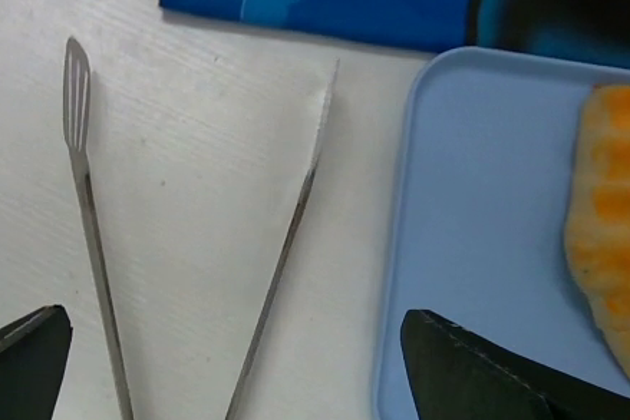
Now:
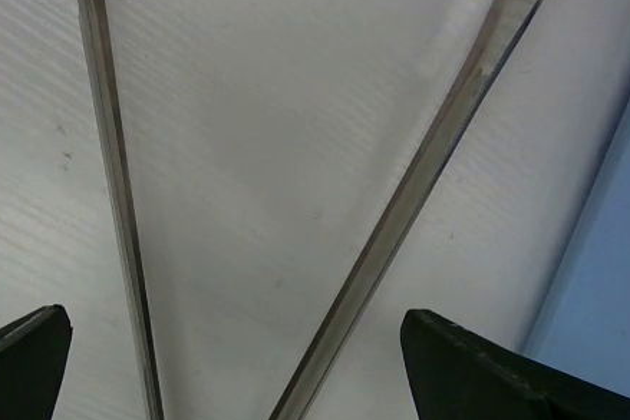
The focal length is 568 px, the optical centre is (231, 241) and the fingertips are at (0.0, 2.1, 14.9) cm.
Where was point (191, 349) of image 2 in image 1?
[158, 410]
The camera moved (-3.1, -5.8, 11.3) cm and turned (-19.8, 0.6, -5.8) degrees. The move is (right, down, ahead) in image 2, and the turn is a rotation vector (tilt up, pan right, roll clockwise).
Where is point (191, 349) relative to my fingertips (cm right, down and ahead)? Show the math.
Same point in image 1: (158, 410)
Lens distortion: small
With the camera's turn undone = (158, 410) rotated by (19.8, -0.6, 5.8) degrees = (148, 201)
Shift in y = 201 - 349 = -148 px
Pixels from centre = 201 - 241 = -40 px
Depth = (focal length * move down - pixels from centre * move ahead) / shift = (568 * (-5.8) - (-40) * 11.3) / (-148) = (-3294.4 - (-452)) / (-148) = -2842.4 / (-148) = 19.2 cm
Right of the camera = (x - centre x) * depth / focal length = (191 - 231) * 19.2 / 568 = -1.4 cm
Down from the camera = (y - centre y) * depth / focal length = (349 - 241) * 19.2 / 568 = 3.7 cm
Offset = (right, down, depth) - fingertips = (-1.4, 3.7, 19.2) - (0.0, 2.1, 14.9) = (-1.4, 1.6, 4.3) cm
Between the fingers? no
